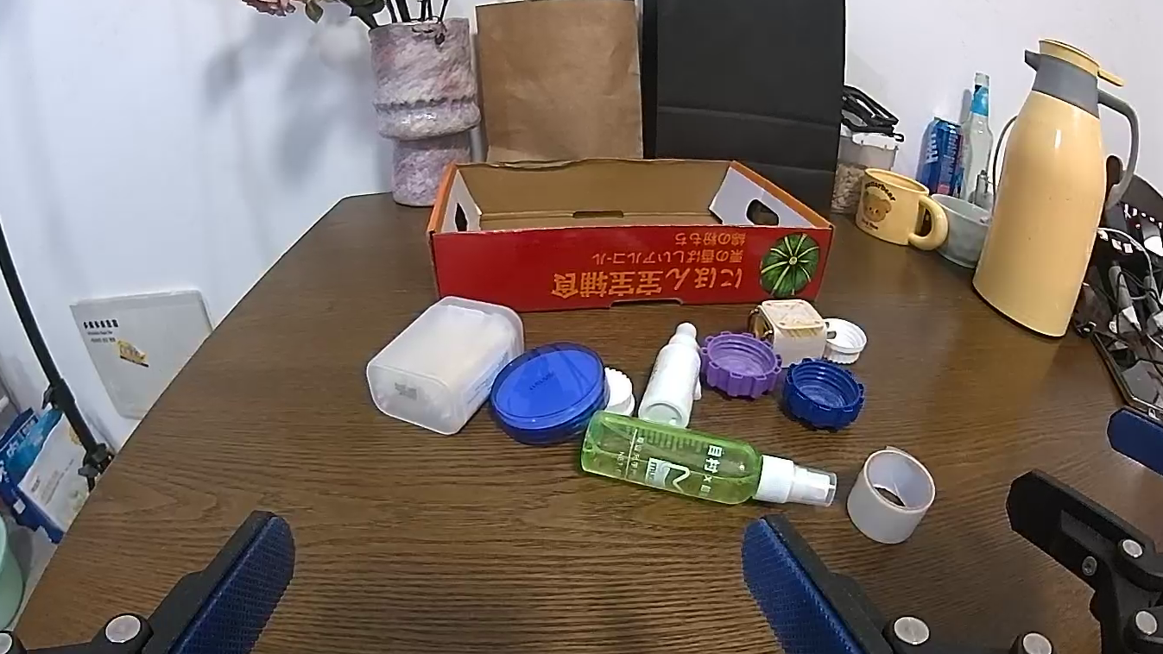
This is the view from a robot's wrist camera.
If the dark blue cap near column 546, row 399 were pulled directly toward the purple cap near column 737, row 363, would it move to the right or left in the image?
right
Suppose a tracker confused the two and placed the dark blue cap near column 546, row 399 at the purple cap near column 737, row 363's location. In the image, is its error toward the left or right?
right
